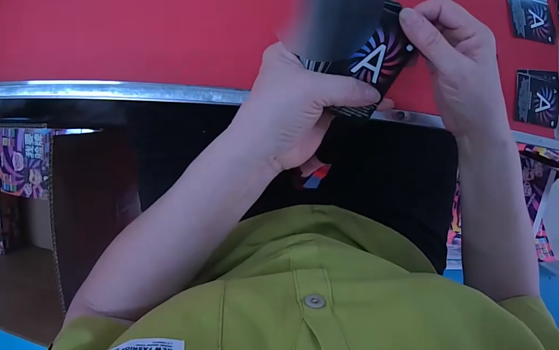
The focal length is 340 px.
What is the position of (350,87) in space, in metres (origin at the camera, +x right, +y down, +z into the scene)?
(0.048, -0.060, 0.223)

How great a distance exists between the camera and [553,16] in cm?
29.6

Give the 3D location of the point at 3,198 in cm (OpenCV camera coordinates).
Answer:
(-70.3, 6.5, 64.1)

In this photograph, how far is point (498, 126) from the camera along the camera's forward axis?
0.210 metres

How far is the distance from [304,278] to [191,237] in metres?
0.090

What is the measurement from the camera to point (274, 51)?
0.778 ft

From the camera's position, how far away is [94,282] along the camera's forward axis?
9.90 inches

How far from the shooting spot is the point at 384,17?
213mm

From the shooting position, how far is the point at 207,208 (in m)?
0.246

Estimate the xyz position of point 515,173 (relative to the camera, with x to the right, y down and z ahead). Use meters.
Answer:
(0.193, 0.000, 0.228)

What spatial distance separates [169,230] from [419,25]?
0.775ft

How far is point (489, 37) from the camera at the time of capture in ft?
0.642

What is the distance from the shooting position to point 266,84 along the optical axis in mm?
232

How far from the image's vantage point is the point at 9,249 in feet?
2.379
